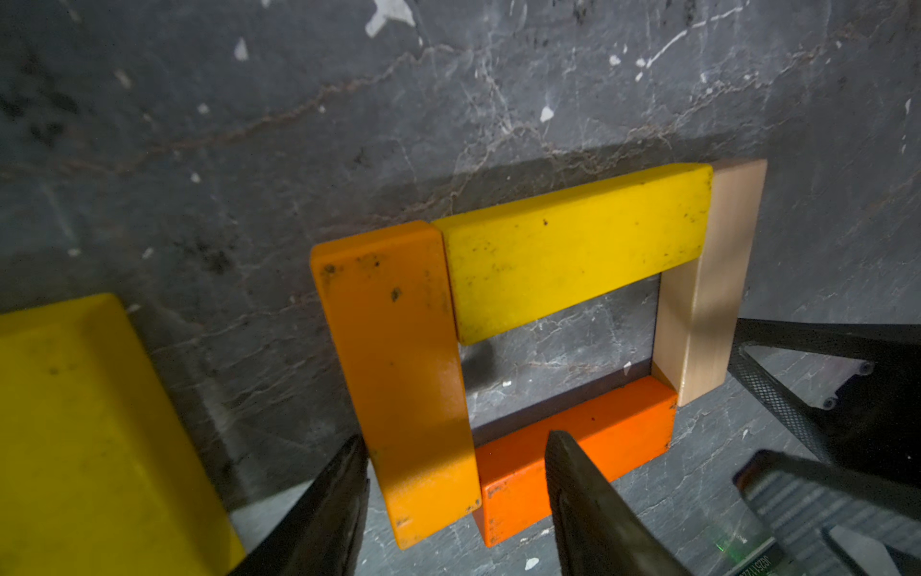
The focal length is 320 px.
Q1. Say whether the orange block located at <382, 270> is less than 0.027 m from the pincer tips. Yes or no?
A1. No.

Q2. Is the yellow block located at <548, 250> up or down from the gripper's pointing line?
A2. Up.

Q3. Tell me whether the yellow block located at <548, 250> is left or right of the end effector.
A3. right

